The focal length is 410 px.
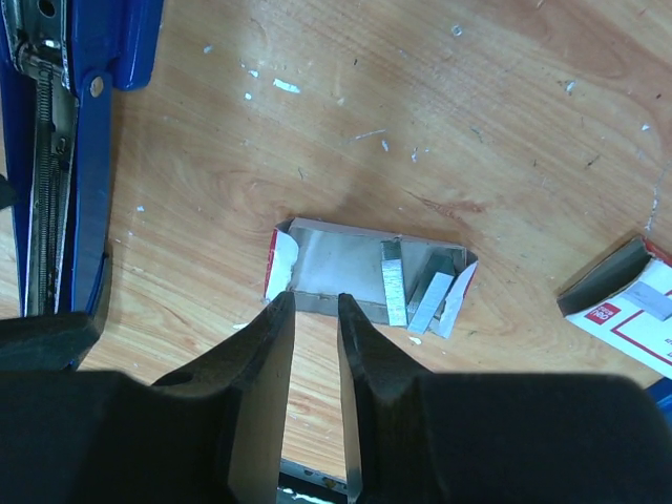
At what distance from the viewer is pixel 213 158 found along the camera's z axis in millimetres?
149

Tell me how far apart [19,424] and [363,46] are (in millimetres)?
124

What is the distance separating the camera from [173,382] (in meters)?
0.07

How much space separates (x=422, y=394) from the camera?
1.45 inches

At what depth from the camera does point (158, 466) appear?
4.7 centimetres

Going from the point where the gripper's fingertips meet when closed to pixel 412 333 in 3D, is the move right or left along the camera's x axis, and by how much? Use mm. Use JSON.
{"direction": "right", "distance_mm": 43}

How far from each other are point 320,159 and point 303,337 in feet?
0.30

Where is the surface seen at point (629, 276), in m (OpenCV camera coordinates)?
(0.108, 0.010, 0.147)

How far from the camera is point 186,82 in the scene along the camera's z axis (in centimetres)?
13.4

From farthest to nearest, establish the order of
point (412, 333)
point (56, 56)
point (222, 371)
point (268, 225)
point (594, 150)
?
point (412, 333) → point (268, 225) → point (594, 150) → point (56, 56) → point (222, 371)

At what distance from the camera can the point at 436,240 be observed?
0.16 metres

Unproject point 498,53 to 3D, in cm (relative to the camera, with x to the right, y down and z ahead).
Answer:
(4.9, -5.9, 12.1)

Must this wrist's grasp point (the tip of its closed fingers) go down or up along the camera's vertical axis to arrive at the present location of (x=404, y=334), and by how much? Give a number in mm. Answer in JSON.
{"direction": "down", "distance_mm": 20}

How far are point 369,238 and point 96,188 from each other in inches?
3.94

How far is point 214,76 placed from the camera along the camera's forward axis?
0.13 meters

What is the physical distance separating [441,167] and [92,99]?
0.11 metres

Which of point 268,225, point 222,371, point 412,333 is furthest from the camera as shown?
point 412,333

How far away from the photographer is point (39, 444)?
0.098 ft

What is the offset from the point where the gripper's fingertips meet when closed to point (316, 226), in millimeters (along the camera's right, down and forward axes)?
(0, -28, 9)

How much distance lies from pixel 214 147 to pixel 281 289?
61 millimetres

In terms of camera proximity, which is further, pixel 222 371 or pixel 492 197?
pixel 492 197

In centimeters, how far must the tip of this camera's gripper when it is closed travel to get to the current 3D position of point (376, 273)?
3.2

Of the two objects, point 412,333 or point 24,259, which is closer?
point 24,259

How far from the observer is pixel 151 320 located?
20.1cm

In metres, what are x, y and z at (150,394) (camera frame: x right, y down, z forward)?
(-0.018, 0.014, 0.040)

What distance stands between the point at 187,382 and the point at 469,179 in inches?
4.55

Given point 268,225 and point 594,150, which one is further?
point 268,225
